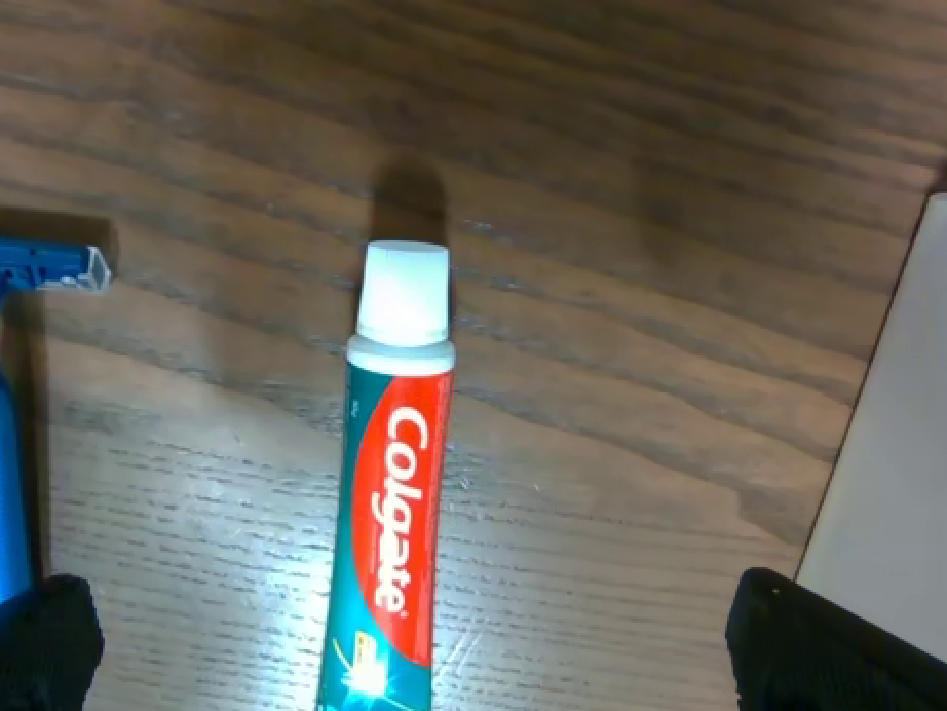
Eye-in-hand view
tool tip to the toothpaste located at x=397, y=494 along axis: 4 cm
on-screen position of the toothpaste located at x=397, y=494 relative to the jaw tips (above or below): above
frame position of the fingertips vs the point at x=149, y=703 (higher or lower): higher
